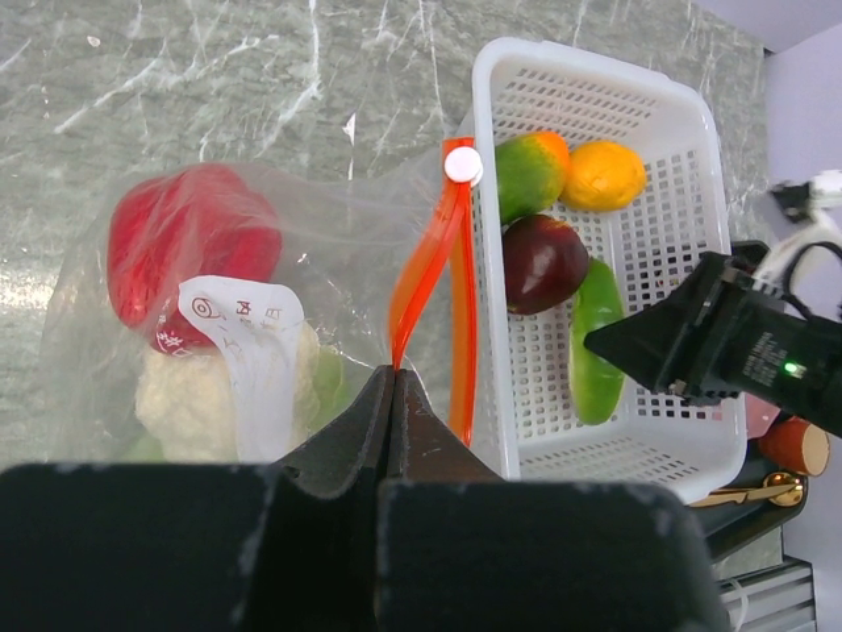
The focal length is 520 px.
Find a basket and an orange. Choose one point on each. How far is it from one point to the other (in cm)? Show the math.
Basket: pixel (583, 95), depth ≈ 42.0 cm
Orange: pixel (607, 178), depth ≈ 45.4 cm
Offset in the image plane ≈ 6.7 cm
Depth offset = 45.4 − 42.0 = 3.4 cm
Total distance = √(offset in the image plane² + depth offset²) = √(6.7² + 3.4²) = 7.5 cm
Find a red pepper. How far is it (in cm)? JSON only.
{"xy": [162, 224], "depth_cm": 29.7}
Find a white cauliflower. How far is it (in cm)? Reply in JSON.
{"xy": [182, 398], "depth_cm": 28.8}
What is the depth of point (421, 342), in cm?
42.5
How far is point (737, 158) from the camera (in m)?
0.664
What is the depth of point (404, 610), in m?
0.028
